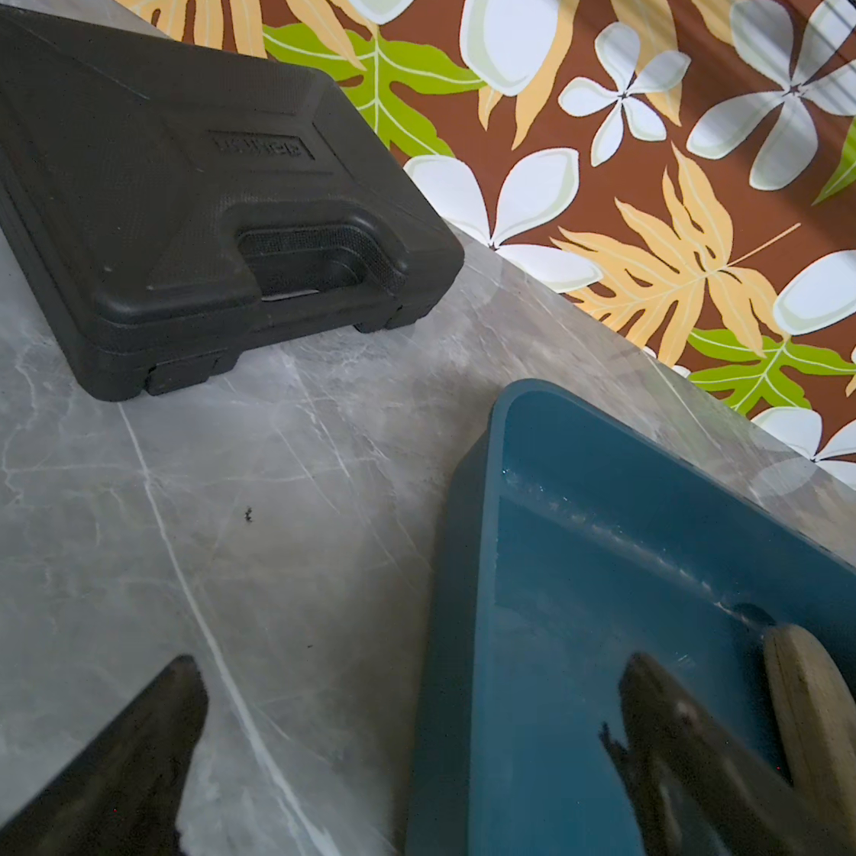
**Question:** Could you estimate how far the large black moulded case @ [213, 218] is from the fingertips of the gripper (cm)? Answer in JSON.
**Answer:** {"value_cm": 21}

